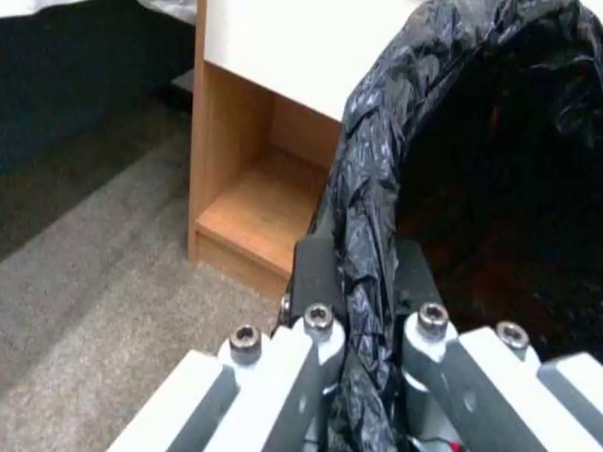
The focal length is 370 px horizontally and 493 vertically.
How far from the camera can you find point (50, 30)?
39.0 cm

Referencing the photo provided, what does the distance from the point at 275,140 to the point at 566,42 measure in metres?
0.72

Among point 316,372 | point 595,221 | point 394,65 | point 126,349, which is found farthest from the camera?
point 126,349

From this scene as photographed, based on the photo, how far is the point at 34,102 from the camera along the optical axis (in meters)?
0.40

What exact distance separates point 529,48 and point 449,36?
0.04m

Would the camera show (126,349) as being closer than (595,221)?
No

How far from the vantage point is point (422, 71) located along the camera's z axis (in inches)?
5.16

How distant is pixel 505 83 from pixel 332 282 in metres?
0.11

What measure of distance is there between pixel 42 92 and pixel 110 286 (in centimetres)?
24.6

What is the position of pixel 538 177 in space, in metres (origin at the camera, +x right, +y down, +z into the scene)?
(0.124, -0.019, 0.181)

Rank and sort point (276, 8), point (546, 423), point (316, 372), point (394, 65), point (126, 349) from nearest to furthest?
point (546, 423) < point (316, 372) < point (394, 65) < point (276, 8) < point (126, 349)

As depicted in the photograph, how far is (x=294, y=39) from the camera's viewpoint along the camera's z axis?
1.410ft

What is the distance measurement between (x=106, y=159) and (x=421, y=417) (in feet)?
2.72

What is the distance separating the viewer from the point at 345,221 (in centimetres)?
11.6

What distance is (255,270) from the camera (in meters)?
0.61

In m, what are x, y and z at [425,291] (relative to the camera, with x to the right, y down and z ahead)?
(0.038, 0.015, 0.108)

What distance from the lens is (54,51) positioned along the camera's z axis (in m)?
0.40

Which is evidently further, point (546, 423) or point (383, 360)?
point (383, 360)

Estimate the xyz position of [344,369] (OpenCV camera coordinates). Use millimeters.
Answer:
(12, 29, 96)

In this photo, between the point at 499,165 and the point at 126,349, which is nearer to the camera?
the point at 499,165

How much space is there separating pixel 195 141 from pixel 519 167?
46.2cm

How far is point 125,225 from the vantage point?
2.181 ft

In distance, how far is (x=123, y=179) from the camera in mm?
750
